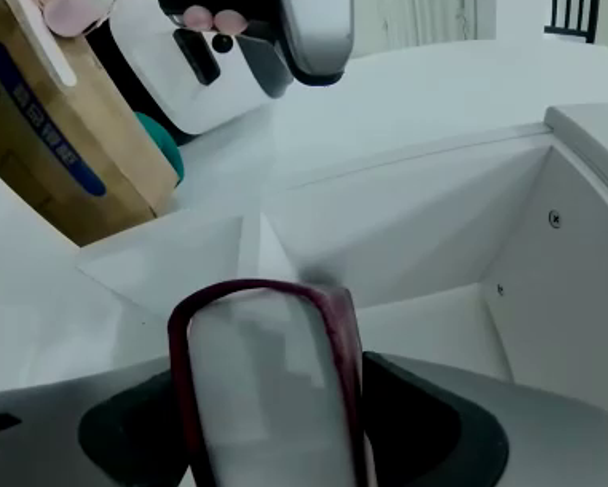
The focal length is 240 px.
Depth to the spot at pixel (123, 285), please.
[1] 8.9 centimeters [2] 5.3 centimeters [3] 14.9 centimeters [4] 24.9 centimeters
4

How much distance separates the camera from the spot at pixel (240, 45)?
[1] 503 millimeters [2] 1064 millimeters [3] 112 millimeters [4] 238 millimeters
1

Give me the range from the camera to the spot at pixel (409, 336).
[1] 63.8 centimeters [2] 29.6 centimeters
2

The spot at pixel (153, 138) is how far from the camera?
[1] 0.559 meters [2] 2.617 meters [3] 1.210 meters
1

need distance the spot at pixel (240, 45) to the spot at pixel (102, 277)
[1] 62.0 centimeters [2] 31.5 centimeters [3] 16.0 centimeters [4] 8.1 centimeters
1

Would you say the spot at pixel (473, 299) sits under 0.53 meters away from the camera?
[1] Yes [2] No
1

